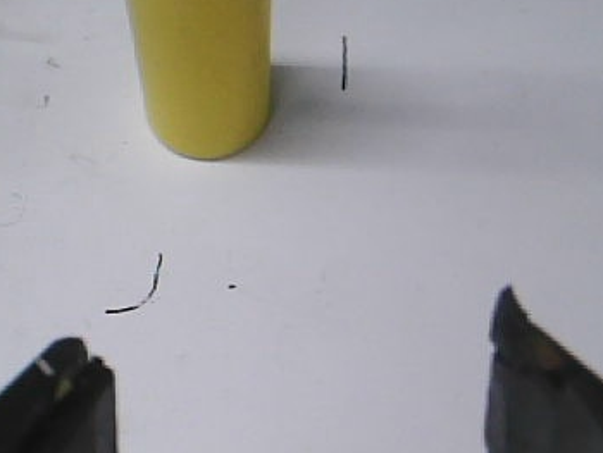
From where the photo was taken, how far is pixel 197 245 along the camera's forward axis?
39.2 cm

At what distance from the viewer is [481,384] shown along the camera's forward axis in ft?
1.206

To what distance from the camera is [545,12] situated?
47.6 cm

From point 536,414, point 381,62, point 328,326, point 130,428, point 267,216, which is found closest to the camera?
point 536,414

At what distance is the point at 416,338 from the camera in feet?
1.234

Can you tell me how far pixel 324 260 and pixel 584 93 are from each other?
0.566 ft

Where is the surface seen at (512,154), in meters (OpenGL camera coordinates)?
(0.106, 0.036, -0.428)

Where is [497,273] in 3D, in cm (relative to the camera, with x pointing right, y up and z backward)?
(8.9, -2.1, -39.4)

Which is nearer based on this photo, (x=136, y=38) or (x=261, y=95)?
(x=136, y=38)

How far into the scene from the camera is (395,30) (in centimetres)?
46.5

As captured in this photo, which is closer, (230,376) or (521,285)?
(230,376)

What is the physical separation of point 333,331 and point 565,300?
0.348ft

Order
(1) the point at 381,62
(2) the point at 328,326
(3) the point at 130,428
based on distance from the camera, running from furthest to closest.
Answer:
1. (1) the point at 381,62
2. (2) the point at 328,326
3. (3) the point at 130,428

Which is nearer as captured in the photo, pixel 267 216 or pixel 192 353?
pixel 192 353

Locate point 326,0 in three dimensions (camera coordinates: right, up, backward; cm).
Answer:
(1.4, 12.8, -47.4)

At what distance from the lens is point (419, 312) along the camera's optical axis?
0.382m

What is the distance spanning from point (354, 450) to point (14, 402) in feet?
0.896

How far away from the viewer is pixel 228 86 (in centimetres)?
36.9

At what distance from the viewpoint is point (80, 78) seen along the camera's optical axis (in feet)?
1.437

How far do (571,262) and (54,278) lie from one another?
9.28 inches

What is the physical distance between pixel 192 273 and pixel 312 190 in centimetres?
7.1

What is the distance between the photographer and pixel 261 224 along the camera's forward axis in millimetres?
399

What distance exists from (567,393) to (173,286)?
30.1 centimetres
